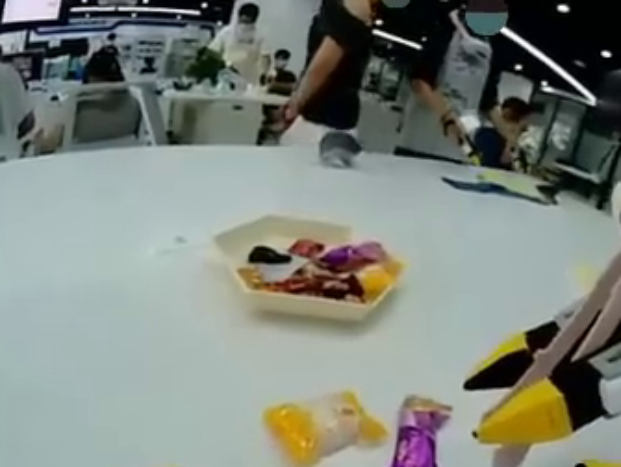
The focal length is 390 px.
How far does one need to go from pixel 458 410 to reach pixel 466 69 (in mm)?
1472

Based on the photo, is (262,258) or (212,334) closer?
(212,334)

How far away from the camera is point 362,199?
0.775 metres

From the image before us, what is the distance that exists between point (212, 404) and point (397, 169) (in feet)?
3.267

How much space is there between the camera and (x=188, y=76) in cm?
294.0

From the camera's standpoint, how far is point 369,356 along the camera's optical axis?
1.072ft

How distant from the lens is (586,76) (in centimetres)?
422.7

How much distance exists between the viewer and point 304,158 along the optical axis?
3.427ft

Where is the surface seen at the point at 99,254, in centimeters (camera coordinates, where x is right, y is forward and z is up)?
(-25.3, 42.0, -1.7)

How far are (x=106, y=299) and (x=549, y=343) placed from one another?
0.375 m

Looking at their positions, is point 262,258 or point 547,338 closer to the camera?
point 547,338

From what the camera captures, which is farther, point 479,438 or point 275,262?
point 275,262

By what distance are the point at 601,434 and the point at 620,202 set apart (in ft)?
0.776

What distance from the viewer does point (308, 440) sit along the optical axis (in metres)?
0.221

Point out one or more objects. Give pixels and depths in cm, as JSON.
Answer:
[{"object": "yellow packet", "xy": [325, 427], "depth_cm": 22.9}, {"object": "white desk", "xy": [50, 353], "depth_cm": 26.4}, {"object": "purple packet", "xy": [418, 447], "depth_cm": 21.9}]

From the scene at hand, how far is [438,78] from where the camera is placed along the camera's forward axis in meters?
1.443

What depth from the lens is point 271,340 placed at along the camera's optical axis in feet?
1.087

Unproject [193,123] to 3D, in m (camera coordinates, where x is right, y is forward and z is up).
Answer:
(-0.940, 2.953, 0.884)
